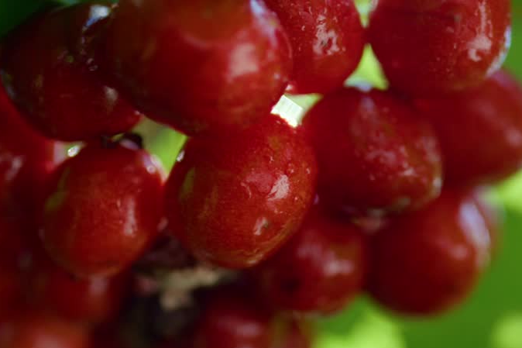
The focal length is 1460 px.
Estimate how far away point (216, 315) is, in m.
0.110
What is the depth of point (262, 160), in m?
0.091
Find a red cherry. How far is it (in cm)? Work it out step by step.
Pixel: (242, 191)
Edges: (182, 241), (303, 138)
Span in the image = sqrt((303 - 182)^2 + (241 - 138)^2) = 159 px
True span ≈ 1.0 cm
Depth = focal length * true span / span in the image = 1460 * 1.0 / 159 = 9.2 cm
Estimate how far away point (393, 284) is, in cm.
10.9
